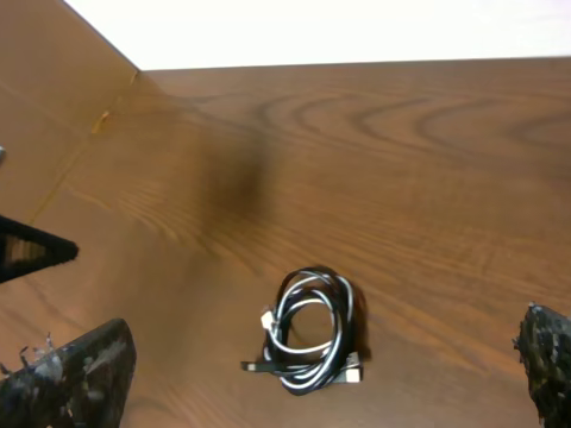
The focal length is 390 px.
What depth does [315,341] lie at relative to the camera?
0.400m

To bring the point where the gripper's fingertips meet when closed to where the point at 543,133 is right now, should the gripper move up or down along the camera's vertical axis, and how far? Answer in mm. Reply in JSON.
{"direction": "up", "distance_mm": 116}

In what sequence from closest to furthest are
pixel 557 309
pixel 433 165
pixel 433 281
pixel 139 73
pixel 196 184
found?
pixel 557 309, pixel 433 281, pixel 433 165, pixel 196 184, pixel 139 73

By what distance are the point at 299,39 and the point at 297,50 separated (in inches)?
1.03

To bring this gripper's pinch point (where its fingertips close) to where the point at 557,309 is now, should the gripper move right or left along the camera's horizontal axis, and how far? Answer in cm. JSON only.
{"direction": "right", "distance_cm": 21.5}

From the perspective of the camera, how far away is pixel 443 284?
0.357m

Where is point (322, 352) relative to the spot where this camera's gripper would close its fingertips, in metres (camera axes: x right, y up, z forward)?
(0.030, -0.102, 0.284)

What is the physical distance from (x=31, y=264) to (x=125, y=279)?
10.88 inches

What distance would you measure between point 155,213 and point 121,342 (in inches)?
23.54

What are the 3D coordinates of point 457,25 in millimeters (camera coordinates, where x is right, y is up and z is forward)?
(196, 216, 423)

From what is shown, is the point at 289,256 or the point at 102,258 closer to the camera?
the point at 289,256

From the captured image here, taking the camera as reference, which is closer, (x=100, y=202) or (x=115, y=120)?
(x=100, y=202)

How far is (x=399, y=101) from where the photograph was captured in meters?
0.492

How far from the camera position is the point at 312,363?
375 millimetres

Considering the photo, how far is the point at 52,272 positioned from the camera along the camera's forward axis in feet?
2.462

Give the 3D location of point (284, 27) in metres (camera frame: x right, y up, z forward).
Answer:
(0.000, 0.281, 0.581)

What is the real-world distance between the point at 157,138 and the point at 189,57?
0.614 feet

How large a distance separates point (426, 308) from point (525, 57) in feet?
1.020

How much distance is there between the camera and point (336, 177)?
1.603 ft

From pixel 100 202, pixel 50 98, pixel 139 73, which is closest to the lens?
pixel 100 202

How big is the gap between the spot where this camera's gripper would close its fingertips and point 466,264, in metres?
0.306

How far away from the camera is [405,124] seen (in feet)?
1.538

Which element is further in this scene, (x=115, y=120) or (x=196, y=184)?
(x=115, y=120)

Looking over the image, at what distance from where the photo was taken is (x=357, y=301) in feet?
1.301

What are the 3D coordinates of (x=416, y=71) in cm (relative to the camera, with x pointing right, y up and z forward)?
(17.5, 18.9, 49.9)

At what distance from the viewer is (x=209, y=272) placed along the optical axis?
531mm

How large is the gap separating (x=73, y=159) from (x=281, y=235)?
2.263 feet
